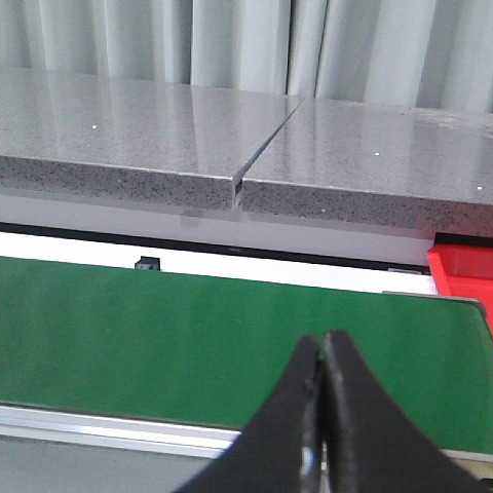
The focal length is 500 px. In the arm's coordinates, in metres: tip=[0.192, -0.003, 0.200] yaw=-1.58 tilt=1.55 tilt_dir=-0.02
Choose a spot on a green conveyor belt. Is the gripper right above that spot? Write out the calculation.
Green conveyor belt: at (153, 344)
Spot straight below the gripper: below the picture
Offset right in the picture ~ -0.099 m
Offset up in the picture ~ 0.169 m
Picture right, in the arm's axes = (cos(yaw), sin(yaw)) = (cos(-1.58), sin(-1.58)) = (-0.009, -1.000)
Picture up, in the arm's axes = (-sin(yaw), cos(yaw)) = (1.000, -0.009)
Move = offset right * picture right + offset up * picture up = -0.099 * (-0.009, -1.000) + 0.169 * (1.000, -0.009) = (0.170, 0.097) m
Goal = tip + move = (0.192, -0.003) + (0.170, 0.097) = (0.362, 0.094) m
Distance to move = sqrt(0.170**2 + 0.097**2) = 0.196 m
Lined up (within 0.02 m)? 0.196 >= 0.02, so no
